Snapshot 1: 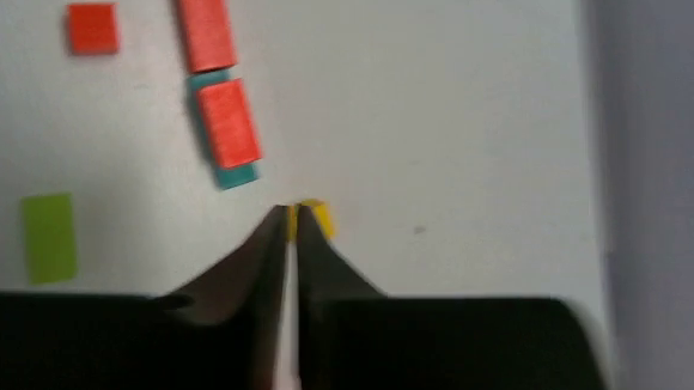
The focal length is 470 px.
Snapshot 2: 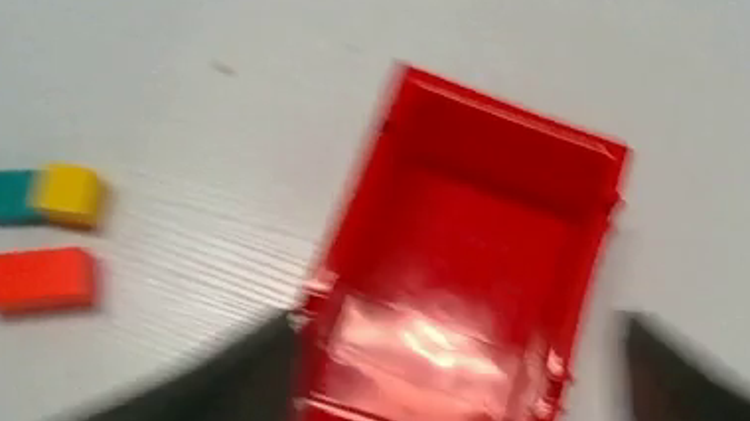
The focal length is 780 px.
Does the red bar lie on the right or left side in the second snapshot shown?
left
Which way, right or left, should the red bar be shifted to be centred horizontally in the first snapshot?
right
